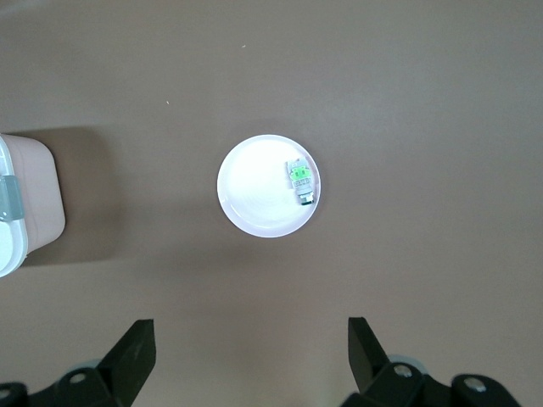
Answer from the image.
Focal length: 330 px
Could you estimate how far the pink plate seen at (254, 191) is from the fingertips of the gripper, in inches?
18 inches.

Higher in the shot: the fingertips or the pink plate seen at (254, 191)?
The pink plate seen at (254, 191).

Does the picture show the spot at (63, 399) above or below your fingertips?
Below.

